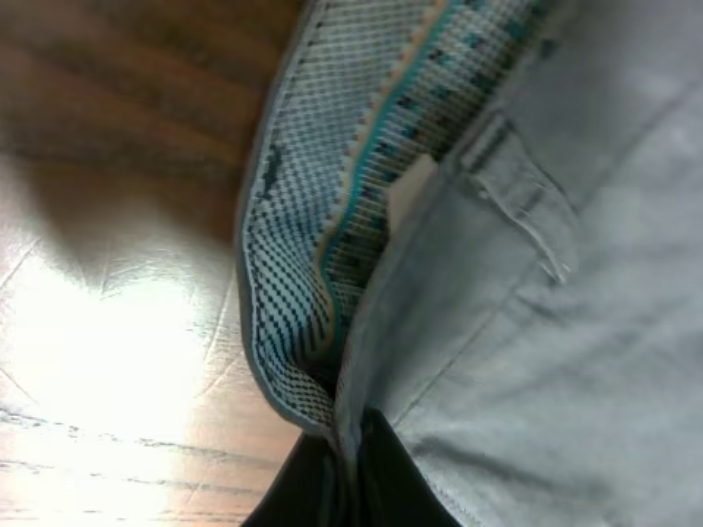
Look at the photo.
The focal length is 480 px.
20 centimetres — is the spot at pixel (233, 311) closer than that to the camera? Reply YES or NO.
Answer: YES.
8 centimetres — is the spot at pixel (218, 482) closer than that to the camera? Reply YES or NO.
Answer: NO.
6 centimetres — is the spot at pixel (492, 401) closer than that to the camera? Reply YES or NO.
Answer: NO.
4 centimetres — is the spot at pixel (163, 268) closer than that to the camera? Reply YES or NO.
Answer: NO.
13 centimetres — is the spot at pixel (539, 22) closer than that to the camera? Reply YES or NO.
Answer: YES.
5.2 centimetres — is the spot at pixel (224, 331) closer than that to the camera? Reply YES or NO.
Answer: NO.
